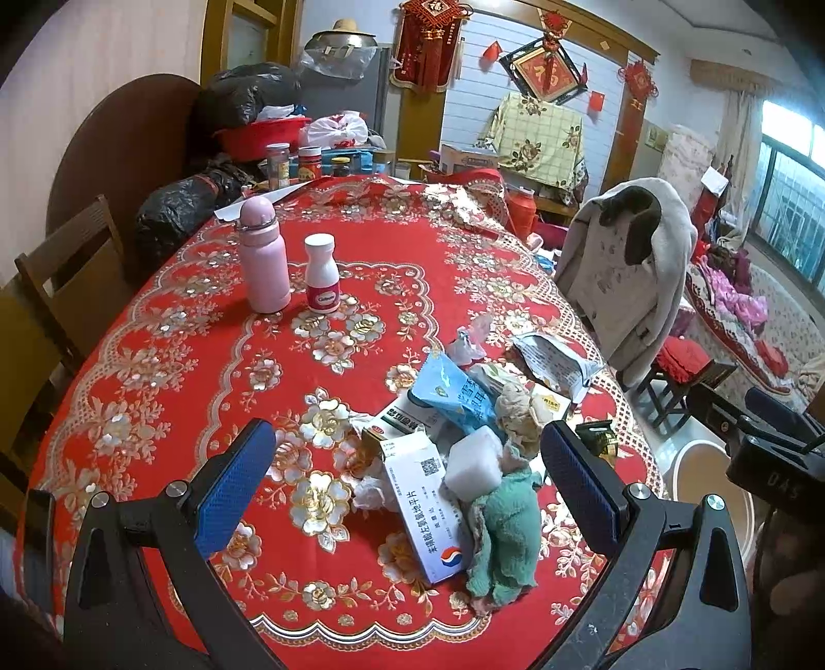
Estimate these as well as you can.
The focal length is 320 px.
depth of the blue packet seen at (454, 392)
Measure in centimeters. Roughly 28.2 cm from the viewpoint.
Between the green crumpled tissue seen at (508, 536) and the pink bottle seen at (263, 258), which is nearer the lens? The green crumpled tissue is the nearer one.
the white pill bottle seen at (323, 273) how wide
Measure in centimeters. I'd estimate 4.6 cm.
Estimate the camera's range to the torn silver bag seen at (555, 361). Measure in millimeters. Close to 389 mm.
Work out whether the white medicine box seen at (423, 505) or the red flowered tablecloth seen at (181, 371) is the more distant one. Probably the red flowered tablecloth.
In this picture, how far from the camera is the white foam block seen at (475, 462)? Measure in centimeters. The depth is 22.3 cm.
